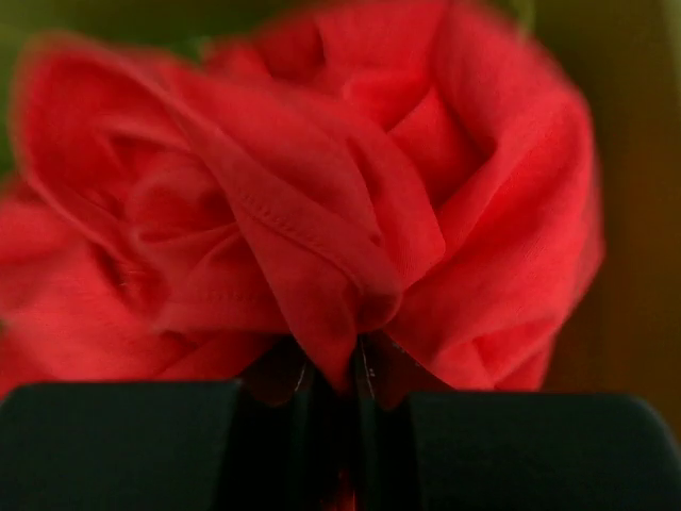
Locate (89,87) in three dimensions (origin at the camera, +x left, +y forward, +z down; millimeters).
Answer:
(77, 126, -53)

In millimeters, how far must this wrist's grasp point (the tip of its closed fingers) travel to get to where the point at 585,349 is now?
102

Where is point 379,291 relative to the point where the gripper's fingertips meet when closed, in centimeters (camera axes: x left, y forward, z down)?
(-1.1, -4.8, -1.0)

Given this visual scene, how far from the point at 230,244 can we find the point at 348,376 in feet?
0.160

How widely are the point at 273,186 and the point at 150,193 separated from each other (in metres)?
0.048

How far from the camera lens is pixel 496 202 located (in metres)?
0.124

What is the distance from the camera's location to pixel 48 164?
12.9 centimetres

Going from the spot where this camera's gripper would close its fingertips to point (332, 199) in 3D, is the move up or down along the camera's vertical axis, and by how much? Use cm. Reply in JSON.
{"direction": "up", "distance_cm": 3.3}

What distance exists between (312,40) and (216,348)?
10.4 centimetres

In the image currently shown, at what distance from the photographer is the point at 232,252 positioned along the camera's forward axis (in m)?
0.113

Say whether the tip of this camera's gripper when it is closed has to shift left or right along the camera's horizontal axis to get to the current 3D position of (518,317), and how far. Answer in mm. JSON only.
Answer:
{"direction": "right", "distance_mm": 51}

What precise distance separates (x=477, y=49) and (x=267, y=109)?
66mm

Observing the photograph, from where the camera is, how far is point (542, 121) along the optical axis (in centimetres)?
11.8

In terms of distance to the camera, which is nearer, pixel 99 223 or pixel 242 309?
pixel 242 309

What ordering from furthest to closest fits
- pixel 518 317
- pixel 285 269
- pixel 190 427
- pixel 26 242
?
1. pixel 26 242
2. pixel 518 317
3. pixel 285 269
4. pixel 190 427

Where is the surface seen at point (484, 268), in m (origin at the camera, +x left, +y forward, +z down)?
(-0.041, 0.118, 0.002)

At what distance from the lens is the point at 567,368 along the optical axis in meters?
0.177

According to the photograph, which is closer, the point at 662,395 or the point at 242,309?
the point at 242,309

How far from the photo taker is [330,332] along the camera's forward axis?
93mm

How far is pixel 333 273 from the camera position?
0.097m

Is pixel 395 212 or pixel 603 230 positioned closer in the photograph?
pixel 395 212

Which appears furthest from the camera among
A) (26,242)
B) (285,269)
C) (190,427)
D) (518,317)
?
(26,242)

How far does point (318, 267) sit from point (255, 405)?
2.26 inches

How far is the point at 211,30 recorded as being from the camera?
0.623 feet

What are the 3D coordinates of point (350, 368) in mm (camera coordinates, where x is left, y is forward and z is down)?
(-2, 92, 24)

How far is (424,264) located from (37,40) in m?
0.181

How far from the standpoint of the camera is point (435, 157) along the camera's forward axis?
0.437 ft
